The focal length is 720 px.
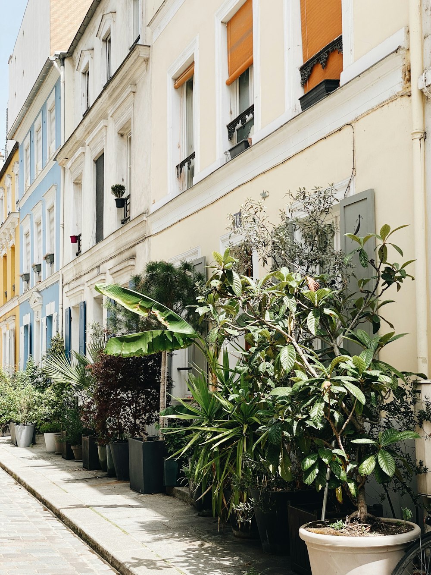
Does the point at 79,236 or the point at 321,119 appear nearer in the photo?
the point at 321,119

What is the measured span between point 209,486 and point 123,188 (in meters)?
8.14

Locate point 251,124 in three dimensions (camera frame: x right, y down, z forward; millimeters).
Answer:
(471, -2128, 9430)

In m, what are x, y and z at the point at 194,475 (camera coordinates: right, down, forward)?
(-0.20, 1.77, 6.77)

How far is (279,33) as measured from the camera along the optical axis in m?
8.34

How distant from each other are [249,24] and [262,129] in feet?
5.43

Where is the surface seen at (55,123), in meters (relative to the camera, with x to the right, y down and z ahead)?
(-4.48, -4.60, 20.20)

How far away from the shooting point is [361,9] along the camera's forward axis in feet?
22.1

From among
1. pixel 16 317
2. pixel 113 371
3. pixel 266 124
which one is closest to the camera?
pixel 266 124

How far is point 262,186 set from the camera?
870cm

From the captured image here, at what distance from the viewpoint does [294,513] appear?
18.7 feet

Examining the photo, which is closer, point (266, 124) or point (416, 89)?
point (416, 89)

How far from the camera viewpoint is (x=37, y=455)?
14.3 meters

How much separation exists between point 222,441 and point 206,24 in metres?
6.76

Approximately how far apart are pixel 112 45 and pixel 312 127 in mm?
9244

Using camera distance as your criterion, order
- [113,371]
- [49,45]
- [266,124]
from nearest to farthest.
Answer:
[266,124] → [113,371] → [49,45]

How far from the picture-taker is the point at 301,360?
5.40 metres

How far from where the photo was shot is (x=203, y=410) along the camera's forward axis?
22.6 ft

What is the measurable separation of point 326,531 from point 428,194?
2.72 m

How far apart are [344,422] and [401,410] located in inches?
22.3

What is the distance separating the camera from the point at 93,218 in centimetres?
1672

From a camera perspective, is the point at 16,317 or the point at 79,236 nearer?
the point at 79,236

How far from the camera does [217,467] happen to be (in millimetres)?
6387
